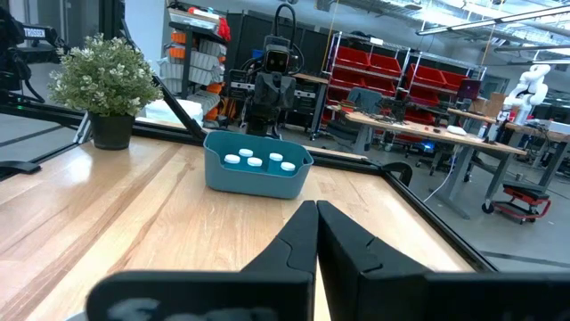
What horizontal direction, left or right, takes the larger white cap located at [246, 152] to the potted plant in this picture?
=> left
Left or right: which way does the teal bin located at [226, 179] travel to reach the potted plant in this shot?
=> left
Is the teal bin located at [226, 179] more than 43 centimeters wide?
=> no
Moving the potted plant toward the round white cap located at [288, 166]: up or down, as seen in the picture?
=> down
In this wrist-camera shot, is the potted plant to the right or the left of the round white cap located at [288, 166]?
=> left
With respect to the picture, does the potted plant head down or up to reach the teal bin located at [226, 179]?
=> down
